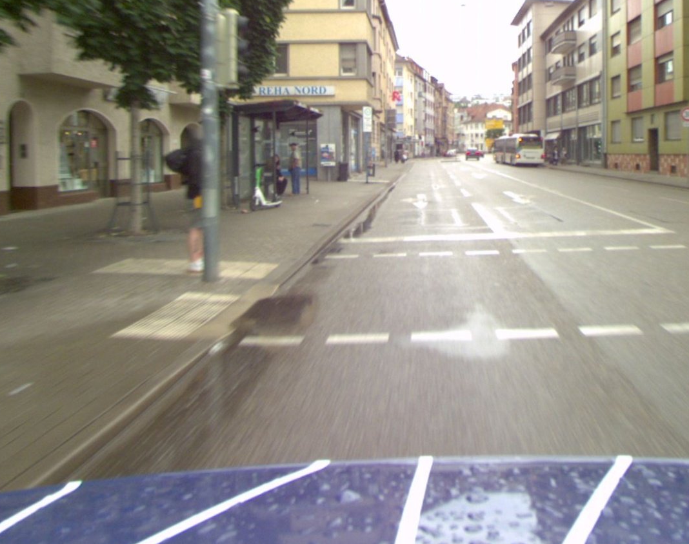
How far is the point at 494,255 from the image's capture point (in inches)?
357

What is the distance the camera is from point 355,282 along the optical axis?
7.83 m

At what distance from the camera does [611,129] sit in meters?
37.7

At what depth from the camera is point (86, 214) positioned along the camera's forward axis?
14.7 m

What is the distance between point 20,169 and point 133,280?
28.2 ft

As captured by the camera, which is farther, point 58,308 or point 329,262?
point 329,262

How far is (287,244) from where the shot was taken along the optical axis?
10.4 m

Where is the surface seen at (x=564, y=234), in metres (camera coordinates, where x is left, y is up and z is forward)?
(-4.18, 0.68, 10.58)

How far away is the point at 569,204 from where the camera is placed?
15.3 meters

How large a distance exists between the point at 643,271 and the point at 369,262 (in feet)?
13.1

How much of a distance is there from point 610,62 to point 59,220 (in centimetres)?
3662

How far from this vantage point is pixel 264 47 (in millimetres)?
13924

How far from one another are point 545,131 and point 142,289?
59.3 metres

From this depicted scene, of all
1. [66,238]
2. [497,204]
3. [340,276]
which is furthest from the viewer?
[497,204]

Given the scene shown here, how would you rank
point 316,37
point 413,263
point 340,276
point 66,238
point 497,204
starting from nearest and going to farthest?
point 340,276 < point 413,263 < point 66,238 < point 497,204 < point 316,37

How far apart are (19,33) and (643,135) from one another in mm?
36117

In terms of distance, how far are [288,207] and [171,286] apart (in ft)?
29.6

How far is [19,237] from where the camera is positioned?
37.1 feet

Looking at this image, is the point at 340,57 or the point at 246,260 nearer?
the point at 246,260

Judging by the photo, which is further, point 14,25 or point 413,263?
point 413,263

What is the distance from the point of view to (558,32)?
52.9m

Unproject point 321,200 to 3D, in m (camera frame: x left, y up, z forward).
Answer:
(0.57, 2.31, 18.57)

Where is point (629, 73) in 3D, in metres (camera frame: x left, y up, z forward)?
(-17.85, 12.12, 32.88)
